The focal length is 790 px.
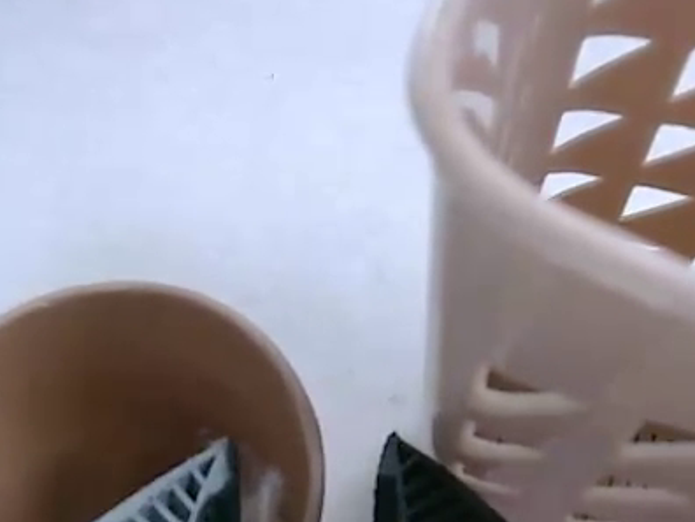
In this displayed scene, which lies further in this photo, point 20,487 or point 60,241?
point 60,241

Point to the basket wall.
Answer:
(632,296)

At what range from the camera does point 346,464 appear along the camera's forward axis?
0.206 m

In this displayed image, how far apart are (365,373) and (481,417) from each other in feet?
0.353

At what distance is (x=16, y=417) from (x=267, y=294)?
0.091 metres

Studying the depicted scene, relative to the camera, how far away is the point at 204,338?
163 millimetres

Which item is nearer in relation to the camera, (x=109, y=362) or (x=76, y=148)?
(x=109, y=362)

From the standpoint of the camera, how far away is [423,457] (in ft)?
0.421

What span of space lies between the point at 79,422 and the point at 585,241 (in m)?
0.134

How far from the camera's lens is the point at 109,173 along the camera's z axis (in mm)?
263

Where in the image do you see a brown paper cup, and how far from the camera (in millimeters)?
(55, 473), 171 millimeters

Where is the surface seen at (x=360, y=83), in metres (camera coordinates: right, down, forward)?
(0.004, -0.061, 0.278)

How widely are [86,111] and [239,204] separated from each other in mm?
72

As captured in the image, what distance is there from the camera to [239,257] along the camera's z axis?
243 millimetres

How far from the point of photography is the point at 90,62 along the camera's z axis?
0.955ft

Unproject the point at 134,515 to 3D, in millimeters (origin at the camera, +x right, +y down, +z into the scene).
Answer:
(-30, 35, 107)

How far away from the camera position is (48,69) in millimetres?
290

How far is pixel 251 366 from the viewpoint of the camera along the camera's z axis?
161mm
